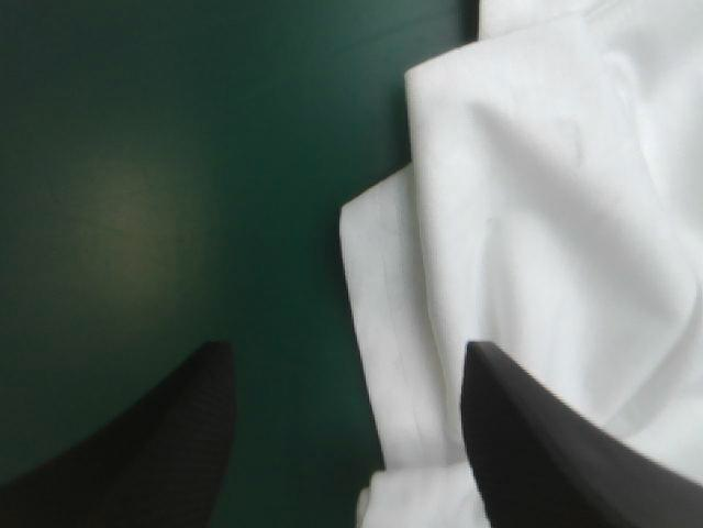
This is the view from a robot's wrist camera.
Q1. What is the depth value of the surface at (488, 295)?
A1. 0.186 m

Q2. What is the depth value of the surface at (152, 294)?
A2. 0.190 m

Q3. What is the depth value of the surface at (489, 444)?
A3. 0.101 m

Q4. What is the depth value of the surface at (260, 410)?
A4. 0.198 m

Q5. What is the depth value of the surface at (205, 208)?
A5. 0.184 m

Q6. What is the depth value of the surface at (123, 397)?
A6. 0.198 m

